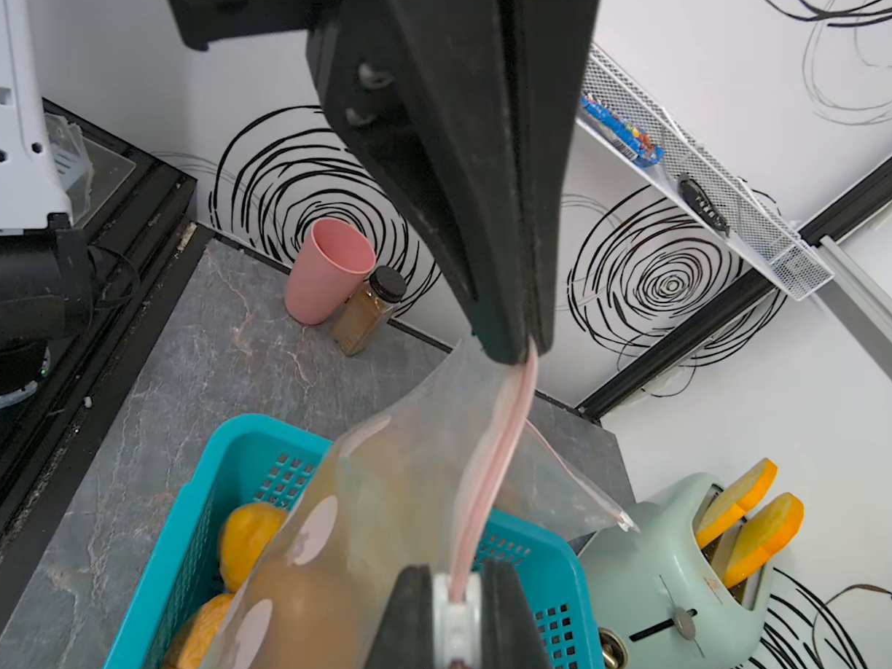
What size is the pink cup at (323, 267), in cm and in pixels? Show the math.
Real span ≈ 11.8 cm
Opposite edges: (286, 309), (357, 230)
Span in pixels = √((357 - 286)² + (309 - 230)²) = 106 px
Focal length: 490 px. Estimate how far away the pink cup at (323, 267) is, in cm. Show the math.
Depth = focal length × real span / span in pixels = 490 × 11.8 / 106 = 54.5 cm
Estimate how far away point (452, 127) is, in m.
0.082
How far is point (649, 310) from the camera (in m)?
0.781
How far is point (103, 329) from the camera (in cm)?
43.6
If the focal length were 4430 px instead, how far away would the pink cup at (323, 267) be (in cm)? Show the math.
Depth = focal length × real span / span in pixels = 4430 × 11.8 / 106 = 493.2 cm
